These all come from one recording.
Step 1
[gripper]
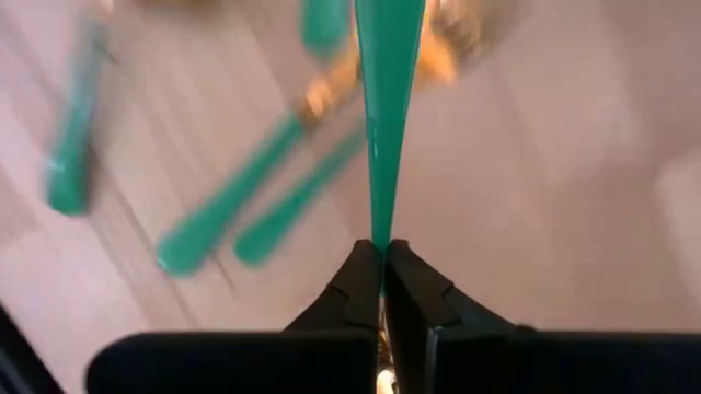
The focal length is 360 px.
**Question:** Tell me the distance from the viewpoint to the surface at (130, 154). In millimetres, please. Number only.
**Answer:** 171

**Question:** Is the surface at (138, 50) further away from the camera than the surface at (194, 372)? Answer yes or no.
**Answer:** Yes

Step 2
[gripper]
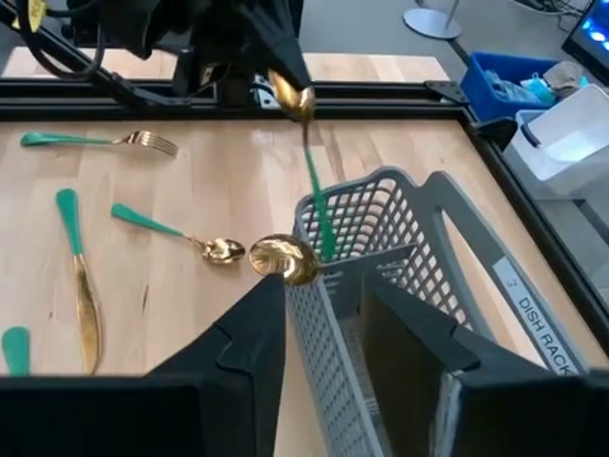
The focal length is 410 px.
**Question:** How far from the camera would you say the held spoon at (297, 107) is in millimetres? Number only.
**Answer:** 312

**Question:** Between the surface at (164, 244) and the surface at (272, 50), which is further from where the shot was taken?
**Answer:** surface at (164, 244)

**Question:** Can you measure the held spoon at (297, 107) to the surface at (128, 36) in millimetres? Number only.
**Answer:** 126

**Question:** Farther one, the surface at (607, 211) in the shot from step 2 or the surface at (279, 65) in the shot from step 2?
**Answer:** surface at (607, 211) in the shot from step 2

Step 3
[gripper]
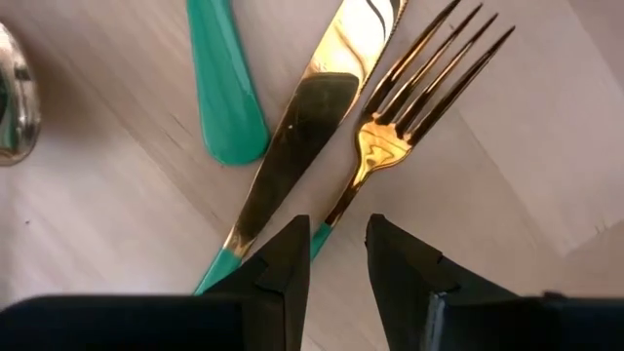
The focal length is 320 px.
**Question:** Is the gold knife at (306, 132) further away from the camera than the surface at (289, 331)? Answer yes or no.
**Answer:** Yes

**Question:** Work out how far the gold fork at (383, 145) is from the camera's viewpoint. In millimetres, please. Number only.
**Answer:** 110

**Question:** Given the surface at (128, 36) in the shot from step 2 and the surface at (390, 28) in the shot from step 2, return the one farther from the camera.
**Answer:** surface at (390, 28) in the shot from step 2

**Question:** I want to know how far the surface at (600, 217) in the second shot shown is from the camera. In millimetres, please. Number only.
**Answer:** 1942

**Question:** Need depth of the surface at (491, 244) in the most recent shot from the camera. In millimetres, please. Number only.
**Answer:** 119

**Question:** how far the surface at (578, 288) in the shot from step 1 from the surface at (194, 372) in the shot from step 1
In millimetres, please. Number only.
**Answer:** 203

